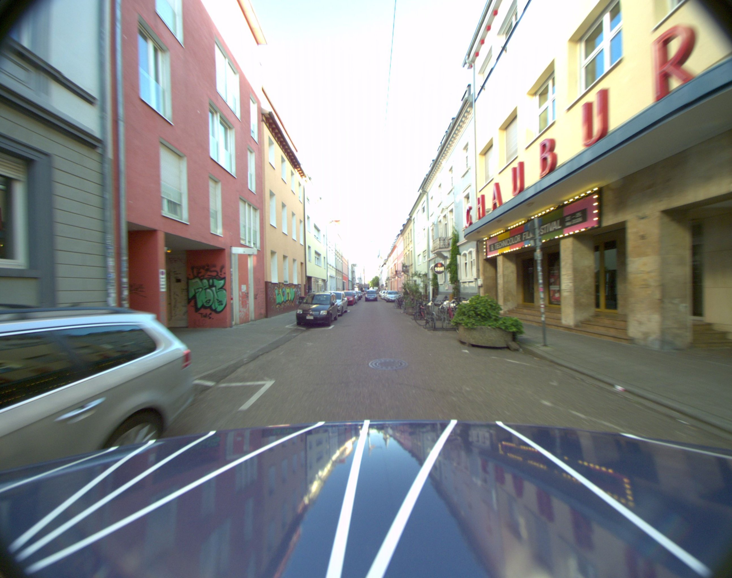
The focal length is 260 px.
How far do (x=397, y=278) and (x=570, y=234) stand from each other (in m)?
53.6

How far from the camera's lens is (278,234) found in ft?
51.0

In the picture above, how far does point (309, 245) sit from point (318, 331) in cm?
1388

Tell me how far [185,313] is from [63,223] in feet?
20.1

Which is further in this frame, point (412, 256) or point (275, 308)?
point (412, 256)

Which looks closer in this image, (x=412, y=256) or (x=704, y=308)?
(x=704, y=308)

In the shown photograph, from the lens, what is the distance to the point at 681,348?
5.40m

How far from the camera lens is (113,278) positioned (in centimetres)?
569

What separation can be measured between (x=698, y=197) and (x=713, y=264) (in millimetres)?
2369

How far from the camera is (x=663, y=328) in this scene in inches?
212

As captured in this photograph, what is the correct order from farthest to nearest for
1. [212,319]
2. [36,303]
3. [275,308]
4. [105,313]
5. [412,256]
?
[412,256] → [275,308] → [212,319] → [105,313] → [36,303]

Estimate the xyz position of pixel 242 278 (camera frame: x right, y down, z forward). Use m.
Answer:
(-5.52, -0.59, 11.34)

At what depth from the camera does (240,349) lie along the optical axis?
25.3 ft

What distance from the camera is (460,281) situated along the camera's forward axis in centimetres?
1750

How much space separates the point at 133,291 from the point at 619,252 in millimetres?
14236

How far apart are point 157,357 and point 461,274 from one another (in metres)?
17.3

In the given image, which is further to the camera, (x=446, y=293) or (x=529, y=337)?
(x=446, y=293)

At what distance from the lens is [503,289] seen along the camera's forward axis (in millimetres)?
11891

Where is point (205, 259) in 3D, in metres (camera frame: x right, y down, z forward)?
(-6.28, -1.26, 9.98)

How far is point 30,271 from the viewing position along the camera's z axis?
4350mm

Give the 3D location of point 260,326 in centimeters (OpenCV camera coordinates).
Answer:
(-493, 157, 1183)

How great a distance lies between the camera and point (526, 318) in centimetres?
1049

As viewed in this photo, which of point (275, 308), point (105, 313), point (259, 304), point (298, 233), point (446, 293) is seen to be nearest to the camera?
point (105, 313)
